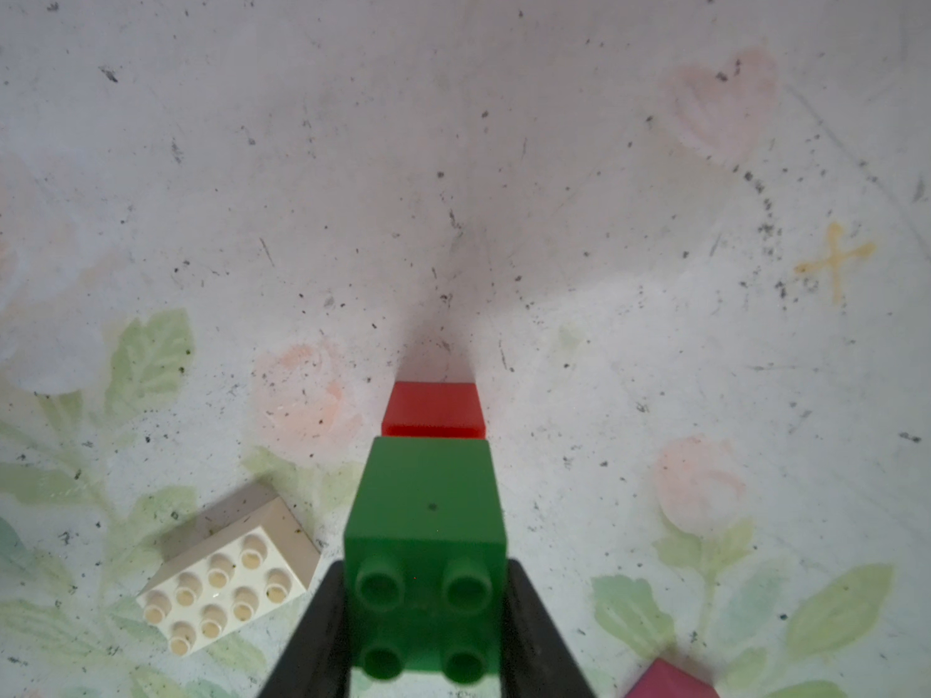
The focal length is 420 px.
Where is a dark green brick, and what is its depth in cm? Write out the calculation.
Position in the image: (426, 545)
Edges: (345, 558), (505, 562)
Span in pixels = √((505 - 345)² + (562 - 558)²) = 160 px
Physical span ≈ 3.1 cm
Depth = focal length × physical span / span in pixels = 420 × 3.1 / 160 = 8.1 cm
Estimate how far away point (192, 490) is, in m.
0.178
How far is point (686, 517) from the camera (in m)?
0.172
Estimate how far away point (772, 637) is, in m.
0.183
